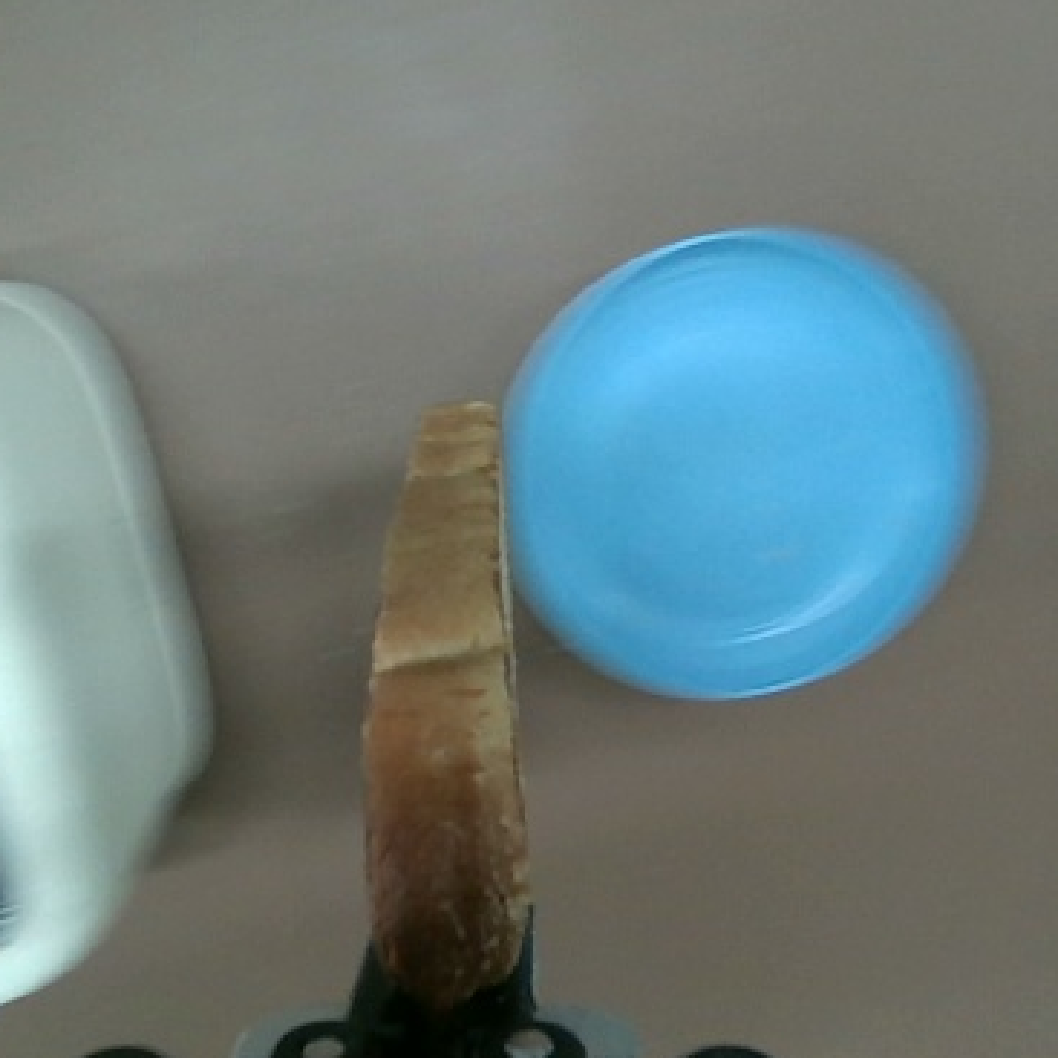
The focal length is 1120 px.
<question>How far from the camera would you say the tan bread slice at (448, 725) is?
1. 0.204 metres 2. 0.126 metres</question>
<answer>2.</answer>
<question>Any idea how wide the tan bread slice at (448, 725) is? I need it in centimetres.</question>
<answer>1.7 centimetres</answer>
